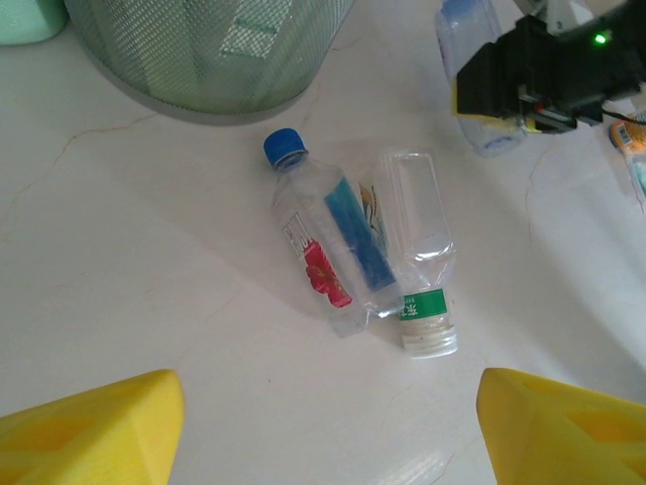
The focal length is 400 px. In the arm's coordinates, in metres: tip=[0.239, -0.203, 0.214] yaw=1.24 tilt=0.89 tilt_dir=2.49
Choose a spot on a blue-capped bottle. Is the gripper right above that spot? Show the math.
Blue-capped bottle: pixel (317, 211)
Where the gripper would land: (226, 398)
Gap right in the picture ≈ 0.049 m
Gap up in the picture ≈ 0.125 m
Picture right, in the arm's axes = (cos(yaw), sin(yaw)) = (cos(1.24), sin(1.24)) = (0.325, 0.946)
Picture up, in the arm's axes = (-sin(yaw), cos(yaw)) = (-0.946, 0.325)
Move = gap right * picture right + gap up * picture up = 0.049 * (0.325, 0.946) + 0.125 * (-0.946, 0.325) = (-0.102, 0.087) m
Target = tip + move = (0.239, -0.203) + (-0.102, 0.087) = (0.137, -0.116) m
Length of the move = sqrt((-0.102)^2 + 0.087^2) = 0.134 m
Lined up (within 0.02 m)? 0.134 >= 0.02, so no
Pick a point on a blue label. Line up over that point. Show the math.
Blue label: pixel (344, 207)
Where the gripper would land: (226, 398)
Gap right in the picture ≈ 0.069 m
Gap up in the picture ≈ 0.129 m
Picture right, in the arm's axes = (cos(yaw), sin(yaw)) = (cos(1.24), sin(1.24)) = (0.325, 0.946)
Picture up, in the arm's axes = (-sin(yaw), cos(yaw)) = (-0.946, 0.325)
Move = gap right * picture right + gap up * picture up = 0.069 * (0.325, 0.946) + 0.129 * (-0.946, 0.325) = (-0.100, 0.107) m
Target = tip + move = (0.239, -0.203) + (-0.100, 0.107) = (0.139, -0.096) m
Length of the move = sqrt((-0.100)^2 + 0.107^2) = 0.146 m
Lined up already (within 0.02 m)? 0.146 >= 0.02, so no
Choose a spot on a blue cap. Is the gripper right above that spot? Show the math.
Blue cap: pixel (284, 141)
Where the gripper would land: (226, 398)
Gap right in the picture ≈ 0.025 m
Gap up in the picture ≈ 0.183 m
Picture right, in the arm's axes = (cos(yaw), sin(yaw)) = (cos(1.24), sin(1.24)) = (0.325, 0.946)
Picture up, in the arm's axes = (-sin(yaw), cos(yaw)) = (-0.946, 0.325)
Move = gap right * picture right + gap up * picture up = 0.025 * (0.325, 0.946) + 0.183 * (-0.946, 0.325) = (-0.165, 0.083) m
Target = tip + move = (0.239, -0.203) + (-0.165, 0.083) = (0.074, -0.120) m
Length of the move = sqrt((-0.165)^2 + 0.083^2) = 0.185 m
Lined up (within 0.02 m)? 0.185 >= 0.02, so no
